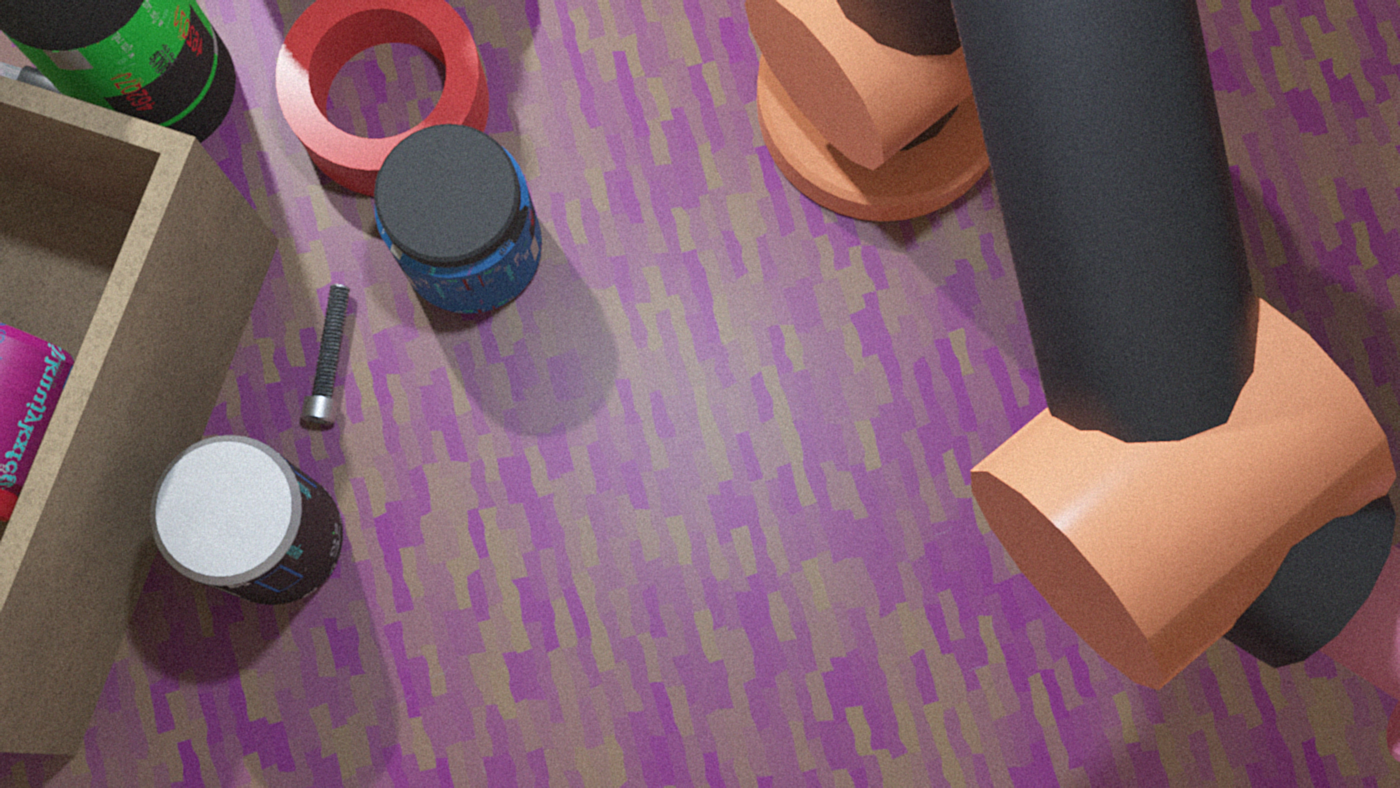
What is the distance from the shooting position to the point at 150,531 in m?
0.976

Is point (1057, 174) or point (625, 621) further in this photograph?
point (625, 621)

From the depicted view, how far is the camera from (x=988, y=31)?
24.89 inches

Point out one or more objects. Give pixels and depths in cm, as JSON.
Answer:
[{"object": "bolt", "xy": [327, 360], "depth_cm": 100.4}, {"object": "can", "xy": [246, 521], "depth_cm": 88.8}]

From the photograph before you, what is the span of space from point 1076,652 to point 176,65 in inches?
22.42

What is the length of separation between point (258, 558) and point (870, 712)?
1.083 ft

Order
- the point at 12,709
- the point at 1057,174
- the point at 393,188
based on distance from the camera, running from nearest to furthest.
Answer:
the point at 1057,174 < the point at 12,709 < the point at 393,188

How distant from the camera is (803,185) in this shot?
101.8 centimetres

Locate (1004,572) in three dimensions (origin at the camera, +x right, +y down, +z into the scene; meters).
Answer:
(0.165, 0.097, 0.989)

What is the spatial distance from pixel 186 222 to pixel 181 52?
0.120 metres

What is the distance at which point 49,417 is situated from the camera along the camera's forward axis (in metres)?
0.964

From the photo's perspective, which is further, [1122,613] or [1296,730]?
[1296,730]

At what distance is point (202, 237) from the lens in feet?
3.004

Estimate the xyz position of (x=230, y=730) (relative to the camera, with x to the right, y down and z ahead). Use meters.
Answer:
(-0.251, 0.180, 0.976)

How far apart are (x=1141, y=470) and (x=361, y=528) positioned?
484 mm

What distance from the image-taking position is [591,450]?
100.5 cm

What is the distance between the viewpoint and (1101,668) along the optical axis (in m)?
0.978

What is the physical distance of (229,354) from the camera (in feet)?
3.315
